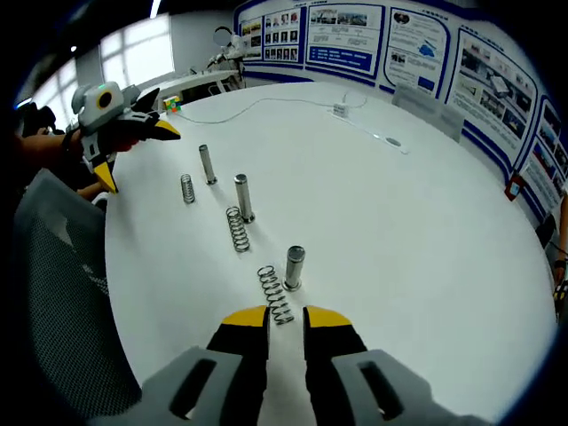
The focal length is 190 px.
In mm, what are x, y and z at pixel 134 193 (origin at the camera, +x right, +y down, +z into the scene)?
(-252, -42, 231)

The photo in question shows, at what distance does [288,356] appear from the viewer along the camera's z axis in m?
0.119

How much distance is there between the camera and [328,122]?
0.415 meters

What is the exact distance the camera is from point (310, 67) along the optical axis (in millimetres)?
2124

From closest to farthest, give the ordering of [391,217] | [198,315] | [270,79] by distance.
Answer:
1. [198,315]
2. [391,217]
3. [270,79]

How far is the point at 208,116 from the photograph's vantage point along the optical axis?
0.437m

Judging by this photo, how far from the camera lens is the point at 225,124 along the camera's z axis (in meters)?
0.388

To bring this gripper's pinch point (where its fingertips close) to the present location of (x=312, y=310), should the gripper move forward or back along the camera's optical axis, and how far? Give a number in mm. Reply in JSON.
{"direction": "back", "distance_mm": 25}

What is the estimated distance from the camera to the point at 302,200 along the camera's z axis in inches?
9.05

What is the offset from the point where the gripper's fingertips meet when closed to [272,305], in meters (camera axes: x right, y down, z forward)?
(-0.017, 0.012, 0.022)

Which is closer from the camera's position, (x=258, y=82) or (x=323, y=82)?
(x=323, y=82)

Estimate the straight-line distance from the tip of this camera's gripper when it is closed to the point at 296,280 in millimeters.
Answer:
23

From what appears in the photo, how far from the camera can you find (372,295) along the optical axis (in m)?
0.153

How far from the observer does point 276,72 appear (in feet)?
8.735

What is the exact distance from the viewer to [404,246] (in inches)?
7.49

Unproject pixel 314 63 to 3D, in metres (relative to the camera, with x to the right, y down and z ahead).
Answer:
(0.399, -2.278, 2.016)

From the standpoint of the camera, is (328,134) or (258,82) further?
(258,82)

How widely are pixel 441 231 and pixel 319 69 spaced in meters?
2.845

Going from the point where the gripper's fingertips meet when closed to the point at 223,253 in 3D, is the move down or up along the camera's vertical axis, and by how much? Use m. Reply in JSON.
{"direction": "up", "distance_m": 0.028}

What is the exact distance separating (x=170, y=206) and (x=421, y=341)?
0.332 meters

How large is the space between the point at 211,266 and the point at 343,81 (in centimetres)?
267.2

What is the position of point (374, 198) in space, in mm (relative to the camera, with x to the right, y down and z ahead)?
(122, -29, 240)

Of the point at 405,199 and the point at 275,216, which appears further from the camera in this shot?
the point at 405,199

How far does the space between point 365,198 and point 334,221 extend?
0.218 ft

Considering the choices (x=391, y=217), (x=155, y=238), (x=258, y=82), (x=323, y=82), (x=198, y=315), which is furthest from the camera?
(x=258, y=82)

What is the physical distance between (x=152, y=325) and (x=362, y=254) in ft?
0.734

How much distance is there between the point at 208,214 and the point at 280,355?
0.557ft
